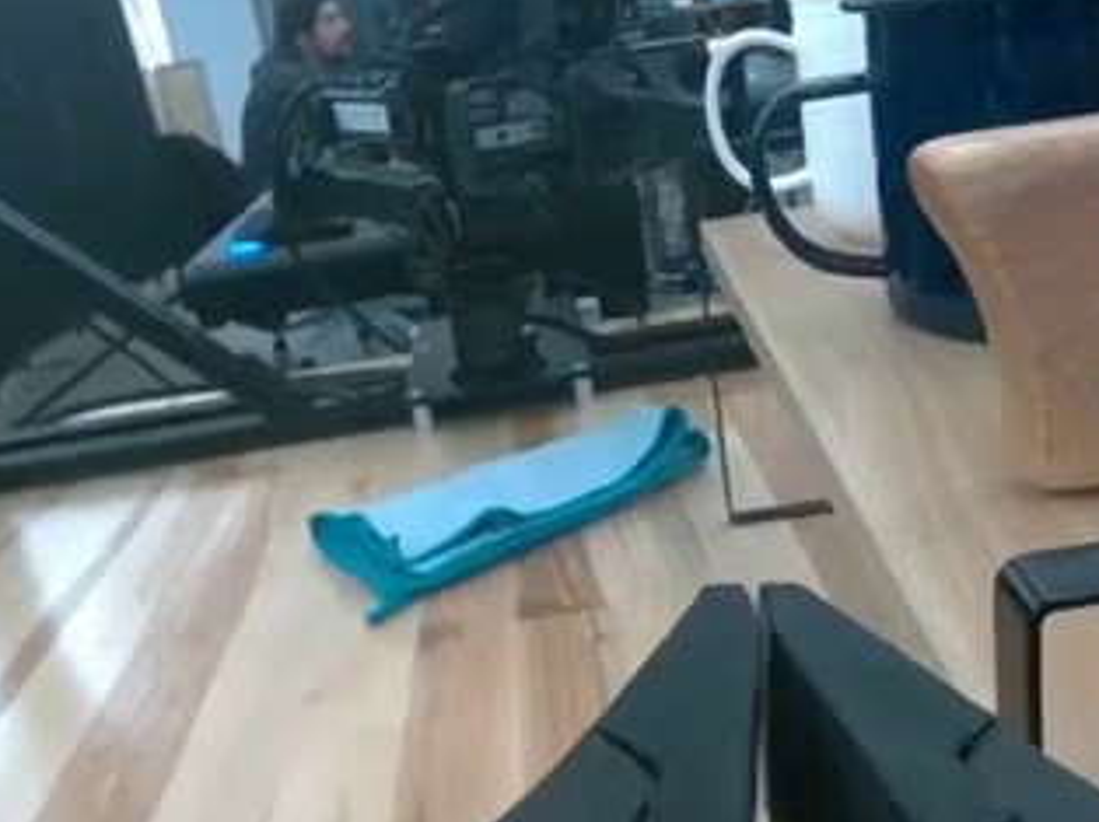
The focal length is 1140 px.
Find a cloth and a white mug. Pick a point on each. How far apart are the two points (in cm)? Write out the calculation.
Cloth: pixel (470, 522), depth ≈ 55.9 cm
White mug: pixel (834, 54), depth ≈ 33.4 cm
Difference across the image ≈ 21.0 cm
Depth difference = 55.9 − 33.4 = 22.5 cm
Distance = √(difference across the image² + depth difference²) = √(21.0² + 22.5²) = 30.8 cm
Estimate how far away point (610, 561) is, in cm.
53.2
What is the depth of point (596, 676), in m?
0.44
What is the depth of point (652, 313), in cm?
86.0
